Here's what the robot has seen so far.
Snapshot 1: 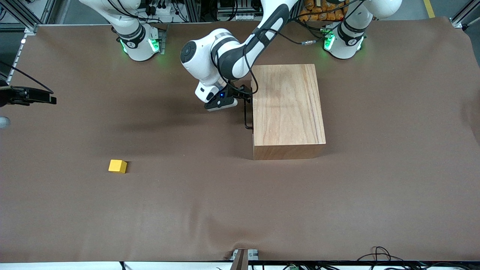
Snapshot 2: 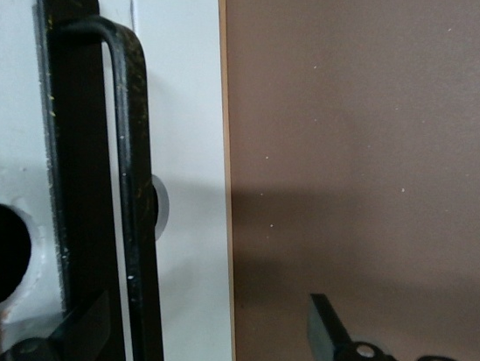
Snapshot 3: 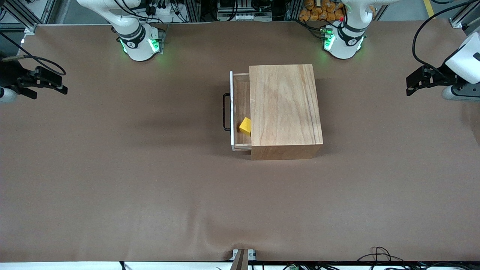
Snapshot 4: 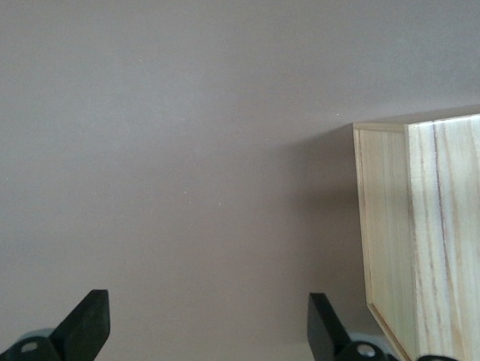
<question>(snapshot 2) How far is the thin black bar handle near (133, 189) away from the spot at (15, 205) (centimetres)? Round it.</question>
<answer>4 cm</answer>
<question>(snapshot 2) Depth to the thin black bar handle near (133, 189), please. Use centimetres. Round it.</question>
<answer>12 cm</answer>
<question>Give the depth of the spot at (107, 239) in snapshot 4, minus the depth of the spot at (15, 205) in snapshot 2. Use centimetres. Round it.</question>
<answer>53 cm</answer>
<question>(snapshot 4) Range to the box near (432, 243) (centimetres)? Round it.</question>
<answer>40 cm</answer>
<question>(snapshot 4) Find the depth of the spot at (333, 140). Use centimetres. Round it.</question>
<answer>60 cm</answer>
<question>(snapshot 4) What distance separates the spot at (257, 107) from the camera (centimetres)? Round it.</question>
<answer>59 cm</answer>
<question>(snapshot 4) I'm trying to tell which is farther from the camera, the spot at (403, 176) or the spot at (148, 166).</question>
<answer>The spot at (148, 166)</answer>
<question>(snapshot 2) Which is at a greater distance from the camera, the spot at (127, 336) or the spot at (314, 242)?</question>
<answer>The spot at (314, 242)</answer>
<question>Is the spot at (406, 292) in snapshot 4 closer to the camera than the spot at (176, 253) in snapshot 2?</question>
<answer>No</answer>
